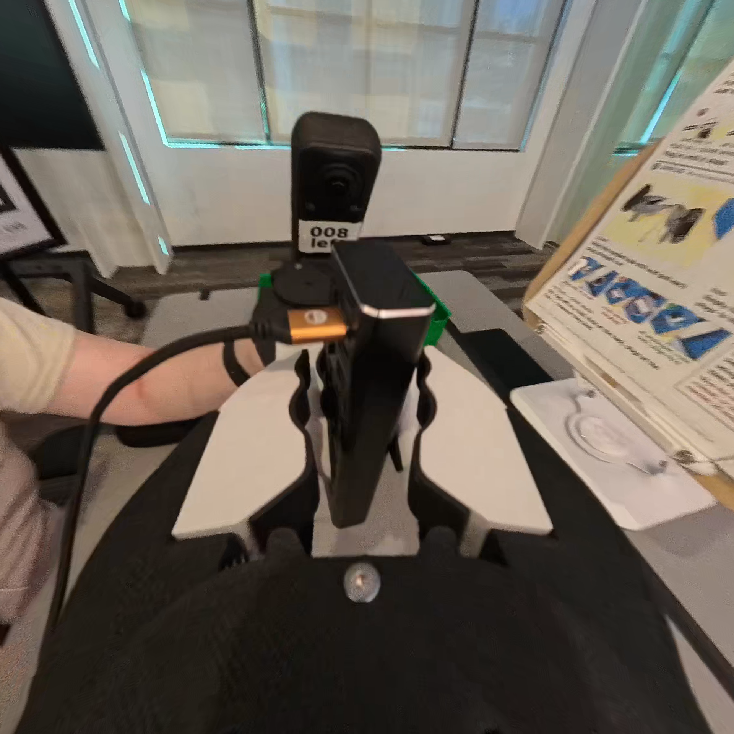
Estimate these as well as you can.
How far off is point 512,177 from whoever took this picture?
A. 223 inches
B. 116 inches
B
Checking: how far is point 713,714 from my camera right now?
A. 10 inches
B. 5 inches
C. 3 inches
A
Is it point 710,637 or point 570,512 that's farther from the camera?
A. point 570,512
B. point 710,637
B
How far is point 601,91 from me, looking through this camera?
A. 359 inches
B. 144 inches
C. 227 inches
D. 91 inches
D
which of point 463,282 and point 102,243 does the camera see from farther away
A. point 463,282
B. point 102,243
B
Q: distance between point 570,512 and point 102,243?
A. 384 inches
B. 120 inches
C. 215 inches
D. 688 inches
B
